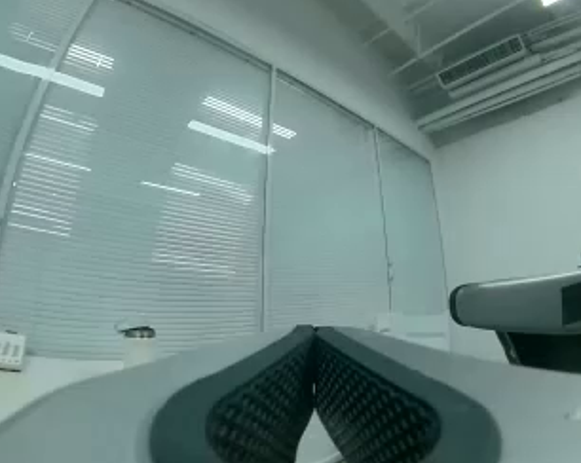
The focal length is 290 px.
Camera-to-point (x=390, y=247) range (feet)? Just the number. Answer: 7.2
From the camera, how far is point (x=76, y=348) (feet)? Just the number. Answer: 2.9
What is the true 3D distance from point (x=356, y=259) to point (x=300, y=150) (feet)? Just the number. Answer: 2.6
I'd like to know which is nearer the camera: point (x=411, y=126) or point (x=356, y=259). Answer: point (x=356, y=259)
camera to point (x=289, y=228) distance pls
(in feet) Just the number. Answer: 5.1
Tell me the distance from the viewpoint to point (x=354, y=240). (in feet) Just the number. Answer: 6.3
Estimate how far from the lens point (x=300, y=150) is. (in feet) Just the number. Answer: 5.6
